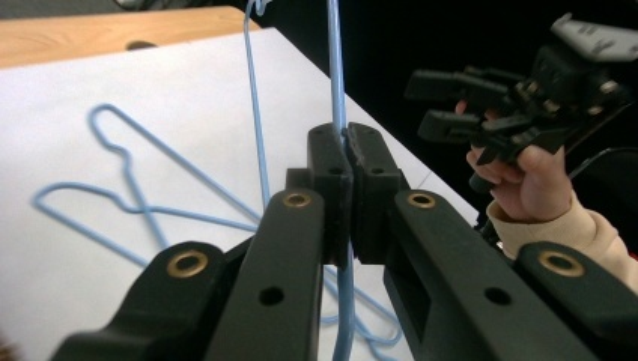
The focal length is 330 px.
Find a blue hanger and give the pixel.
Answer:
(331, 68)

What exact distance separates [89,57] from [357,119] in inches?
15.00

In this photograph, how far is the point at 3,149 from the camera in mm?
276

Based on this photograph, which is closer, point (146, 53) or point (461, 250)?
point (461, 250)

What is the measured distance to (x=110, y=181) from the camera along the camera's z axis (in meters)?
0.302

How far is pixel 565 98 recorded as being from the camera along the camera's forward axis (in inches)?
9.88

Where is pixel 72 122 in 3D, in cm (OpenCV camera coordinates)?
(-24.2, -5.7, 31.9)

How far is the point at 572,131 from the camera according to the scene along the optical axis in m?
0.255

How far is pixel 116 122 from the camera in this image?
342mm

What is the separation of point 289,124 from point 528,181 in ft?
0.994

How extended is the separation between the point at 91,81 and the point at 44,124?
0.250 feet

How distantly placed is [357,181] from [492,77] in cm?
27.8

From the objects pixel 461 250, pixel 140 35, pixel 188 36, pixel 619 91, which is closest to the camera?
pixel 461 250

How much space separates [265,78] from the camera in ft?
1.671

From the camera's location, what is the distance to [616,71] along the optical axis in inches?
9.25

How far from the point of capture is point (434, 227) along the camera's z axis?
0.229 ft

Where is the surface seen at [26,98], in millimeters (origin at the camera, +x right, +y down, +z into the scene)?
(-281, -79, 312)

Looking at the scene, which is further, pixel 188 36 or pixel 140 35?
pixel 188 36
